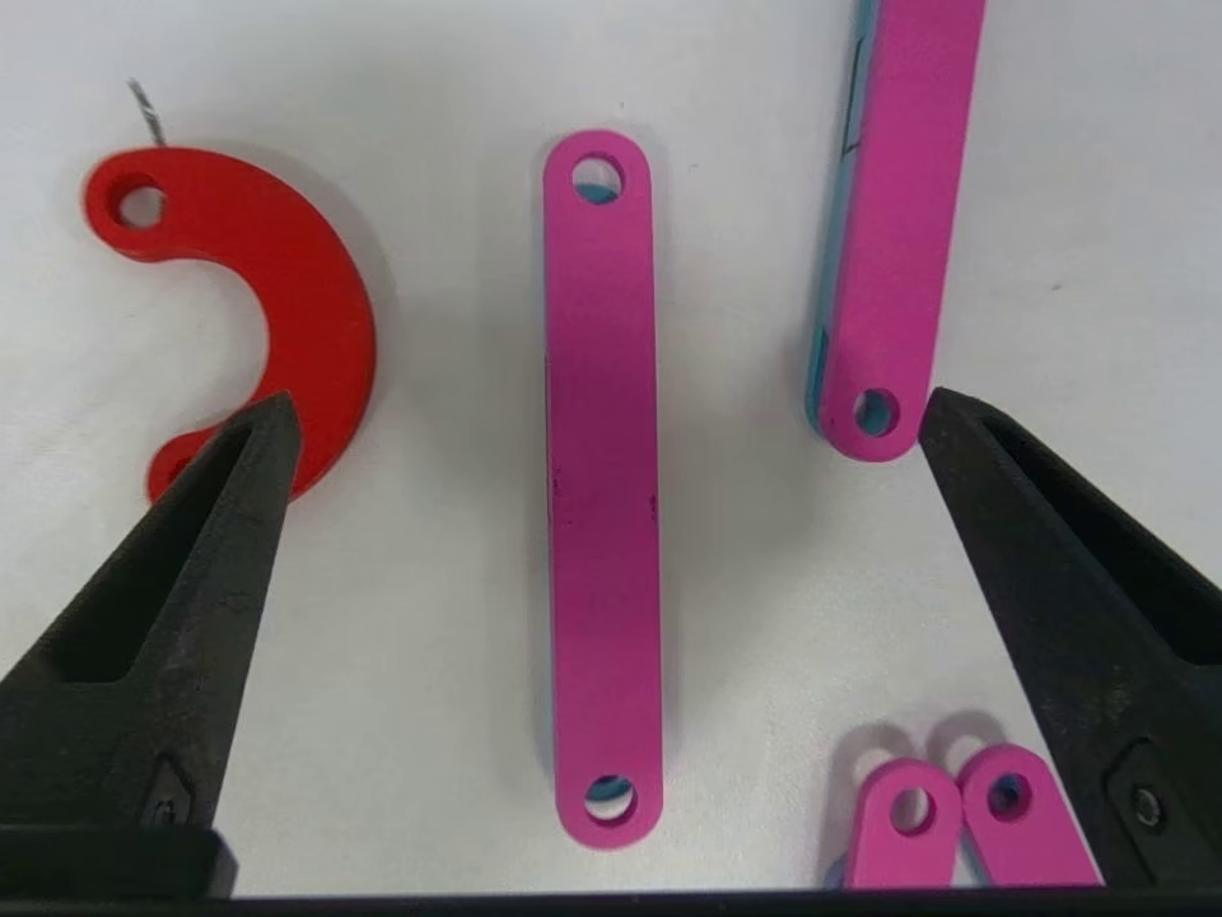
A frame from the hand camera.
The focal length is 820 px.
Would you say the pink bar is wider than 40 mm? No
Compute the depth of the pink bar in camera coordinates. 148 mm
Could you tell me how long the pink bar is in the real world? 130 mm
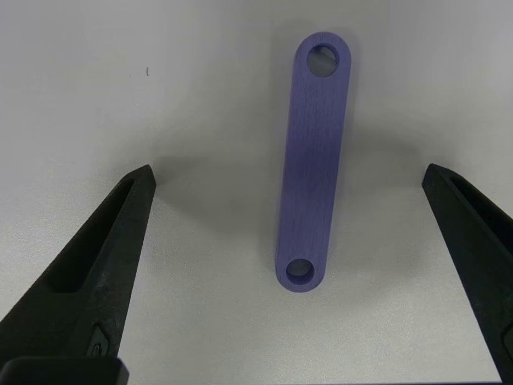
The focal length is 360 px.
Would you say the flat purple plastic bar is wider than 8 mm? Yes
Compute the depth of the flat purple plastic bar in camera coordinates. 118 mm
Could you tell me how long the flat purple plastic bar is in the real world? 87 mm
